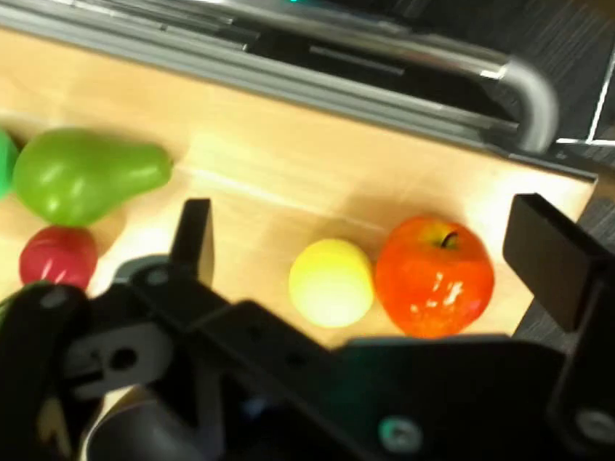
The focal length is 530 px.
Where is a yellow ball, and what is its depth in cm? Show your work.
Position in the image: (331, 282)
Edge pixels: (326, 238), (333, 328)
Size in the image = √((333 - 326)² + (328 - 238)²) = 90 px
Physical size ≈ 6.3 cm
Distance from the camera = focal length · physical size / size in the image = 530 · 6.3 / 90 = 37.1 cm
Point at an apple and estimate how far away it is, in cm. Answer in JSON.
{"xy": [434, 279], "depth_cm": 30.9}
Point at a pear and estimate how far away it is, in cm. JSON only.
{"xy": [77, 176], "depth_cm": 31.6}
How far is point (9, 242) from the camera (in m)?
0.42
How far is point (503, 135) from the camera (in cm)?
33.9
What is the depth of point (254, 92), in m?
0.35
